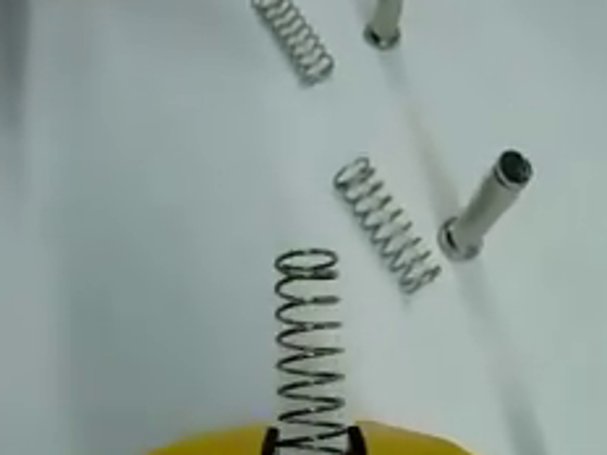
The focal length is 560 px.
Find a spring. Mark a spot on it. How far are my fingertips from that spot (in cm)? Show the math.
Where the fingertips would meet: at (309, 443), depth ≈ 12.5 cm
Spring: at (380, 215), depth ≈ 20.3 cm
Ahead = object depth - fingertip depth = 20.3 - 12.5 = 7.8 cm
Right of the fingertips ≈ 2.8 cm
Down from the fingertips ≈ -5.2 cm
Straight-line distance = sqrt(ahead^2 + right^2 + down^2) = sqrt(7.8^2 + 2.8^2 + (-5.2)^2) = 9.8 cm
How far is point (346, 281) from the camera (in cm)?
19.2
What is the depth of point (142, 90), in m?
0.229
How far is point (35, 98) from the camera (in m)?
0.229
